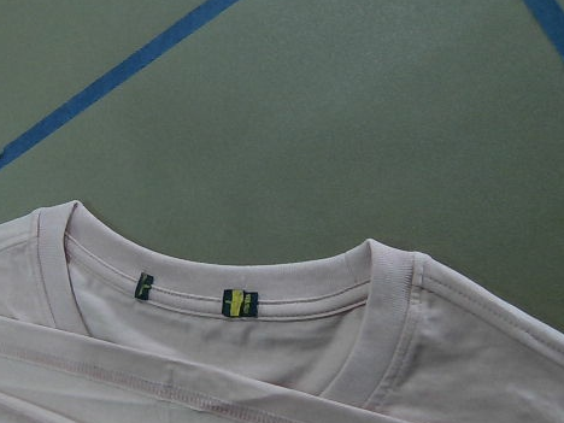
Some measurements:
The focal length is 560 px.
Operator: please estimate depth for the point at (538, 160)
Robot: 22.5 centimetres.
Operator: Work out how far the point at (354, 94) is from the camera's viewpoint.
Robot: 24.9 centimetres.
Operator: How far does the point at (515, 306) sit from the point at (146, 254)?
Robot: 16.5 centimetres.
